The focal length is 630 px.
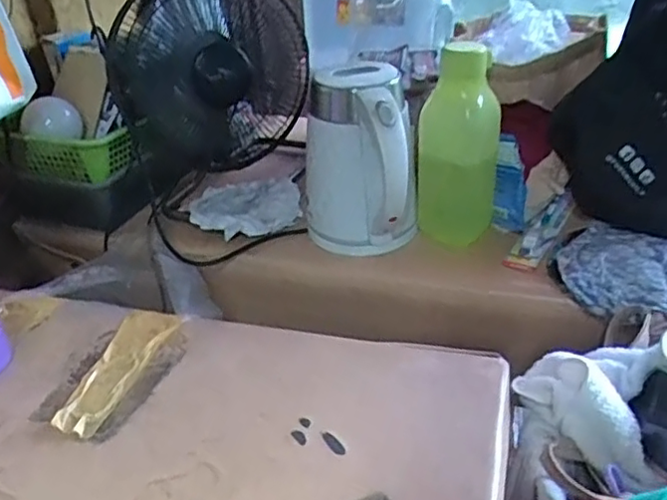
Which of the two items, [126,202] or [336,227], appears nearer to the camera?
[336,227]

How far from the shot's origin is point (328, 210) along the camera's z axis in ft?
2.65

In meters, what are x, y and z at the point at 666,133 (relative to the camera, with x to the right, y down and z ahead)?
(0.394, -0.137, 0.743)

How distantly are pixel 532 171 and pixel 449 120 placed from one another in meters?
0.15

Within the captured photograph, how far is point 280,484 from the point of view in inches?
19.90

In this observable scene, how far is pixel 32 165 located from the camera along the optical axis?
33.85 inches

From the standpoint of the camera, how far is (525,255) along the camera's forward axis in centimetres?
79.5

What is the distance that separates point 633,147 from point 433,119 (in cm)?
24.9

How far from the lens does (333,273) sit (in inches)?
31.36

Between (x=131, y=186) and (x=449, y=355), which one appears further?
(x=131, y=186)

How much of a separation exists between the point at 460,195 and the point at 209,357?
0.40 meters

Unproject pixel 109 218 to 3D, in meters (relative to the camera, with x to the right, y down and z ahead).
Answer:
(-0.310, -0.043, 0.867)

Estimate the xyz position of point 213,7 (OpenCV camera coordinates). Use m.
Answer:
(-0.207, -0.419, 1.083)

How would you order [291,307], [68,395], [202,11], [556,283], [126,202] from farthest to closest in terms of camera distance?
[202,11]
[126,202]
[291,307]
[556,283]
[68,395]

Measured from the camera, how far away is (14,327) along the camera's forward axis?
2.283 feet

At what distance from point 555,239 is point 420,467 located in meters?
0.41

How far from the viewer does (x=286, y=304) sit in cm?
80.5

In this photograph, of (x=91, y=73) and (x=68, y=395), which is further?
(x=91, y=73)

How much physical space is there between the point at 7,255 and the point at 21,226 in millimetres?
62

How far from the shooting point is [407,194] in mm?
735

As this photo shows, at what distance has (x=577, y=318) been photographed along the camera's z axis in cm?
71.3

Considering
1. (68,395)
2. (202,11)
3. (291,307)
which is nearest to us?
(68,395)

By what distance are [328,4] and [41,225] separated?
20.97 inches
